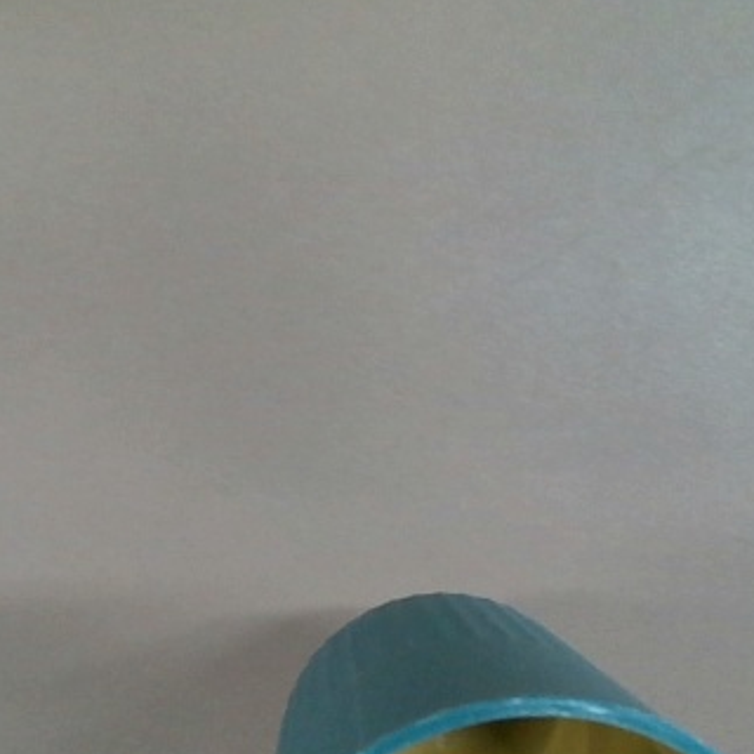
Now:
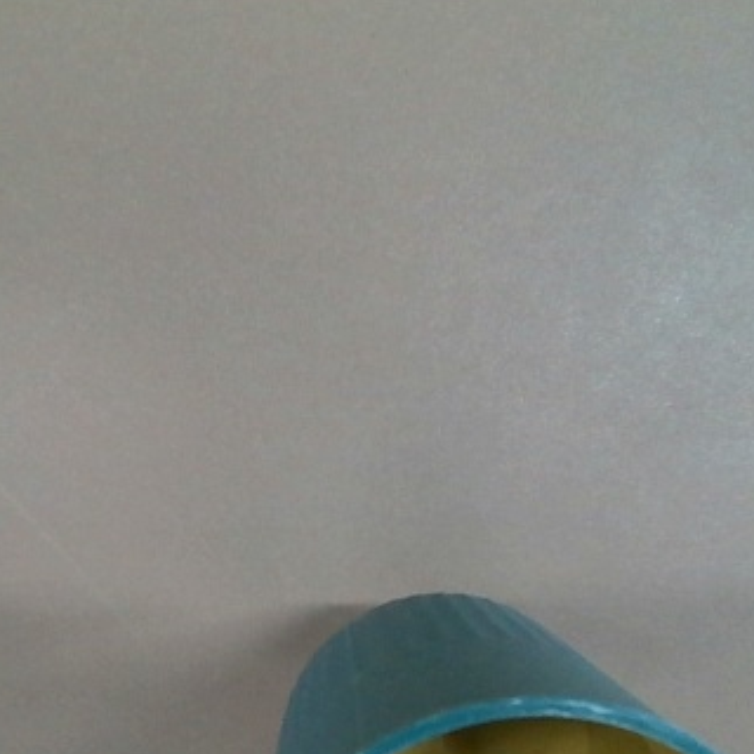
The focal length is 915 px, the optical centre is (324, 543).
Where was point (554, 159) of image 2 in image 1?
[318, 197]
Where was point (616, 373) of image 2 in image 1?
[388, 380]
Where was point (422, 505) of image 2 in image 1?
[231, 507]
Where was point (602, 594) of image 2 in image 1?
[393, 574]
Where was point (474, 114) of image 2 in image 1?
[245, 164]
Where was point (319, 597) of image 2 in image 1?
[150, 591]
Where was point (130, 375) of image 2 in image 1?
out of view
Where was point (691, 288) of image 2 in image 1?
[448, 301]
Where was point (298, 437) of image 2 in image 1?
[120, 456]
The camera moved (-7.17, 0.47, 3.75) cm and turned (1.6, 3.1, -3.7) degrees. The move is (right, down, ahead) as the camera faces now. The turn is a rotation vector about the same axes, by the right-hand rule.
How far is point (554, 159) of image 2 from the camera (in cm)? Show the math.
Same point in image 1: (318, 197)
Lens distortion: small
Corrected for the turn = (318, 197) rotated by (-1.6, -3.1, 3.7) degrees = (290, 224)
Parallax in x = 290 − 554 = -264 px
Pixels from centre = 290 − 324 = -34 px
Depth = (focal length × move right − pixels from centre × move ahead) ÷ parallax = (915 × (-7.17) − (-34) × 3.75) ÷ (-264) = (-6560.55 − (-127.5)) ÷ (-264) = -6433.05 ÷ (-264) = 24.4 cm
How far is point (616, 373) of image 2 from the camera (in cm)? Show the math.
Same point in image 1: (388, 380)
Lens distortion: small
Corrected for the turn = (388, 380) rotated by (-1.6, -3.1, 3.7) degrees = (348, 409)
Parallax in x = 348 − 616 = -268 px
Pixels from centre = 348 − 324 = 24 px
Depth = (focal length × move right − pixels from centre × move ahead) ÷ parallax = (915 × (-7.17) − 24 × 3.75) ÷ (-268) = (-6560.55 − 90) ÷ (-268) = -6650.55 ÷ (-268) = 24.8 cm
